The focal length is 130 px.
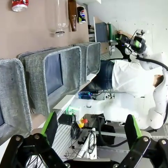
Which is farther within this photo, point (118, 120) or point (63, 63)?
point (118, 120)

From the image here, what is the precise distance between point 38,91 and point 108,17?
11.406ft

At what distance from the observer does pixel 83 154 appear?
3.300ft

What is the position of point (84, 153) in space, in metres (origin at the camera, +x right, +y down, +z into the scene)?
(0.002, 0.614, 1.016)

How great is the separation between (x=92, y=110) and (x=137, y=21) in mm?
3050

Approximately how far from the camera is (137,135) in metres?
0.097

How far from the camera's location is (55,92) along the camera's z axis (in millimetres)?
572

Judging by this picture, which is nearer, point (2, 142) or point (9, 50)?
point (2, 142)

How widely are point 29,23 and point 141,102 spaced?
3.680 m

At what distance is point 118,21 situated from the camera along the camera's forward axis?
3103mm

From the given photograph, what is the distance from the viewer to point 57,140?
0.848m

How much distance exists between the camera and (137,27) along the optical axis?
296.5cm

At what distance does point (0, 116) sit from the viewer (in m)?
0.305

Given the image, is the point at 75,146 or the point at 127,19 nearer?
the point at 75,146

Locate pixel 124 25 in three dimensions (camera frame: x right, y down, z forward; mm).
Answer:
(1108, -1586, 3086)

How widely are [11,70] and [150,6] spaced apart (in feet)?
11.942

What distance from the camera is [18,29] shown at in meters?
0.356
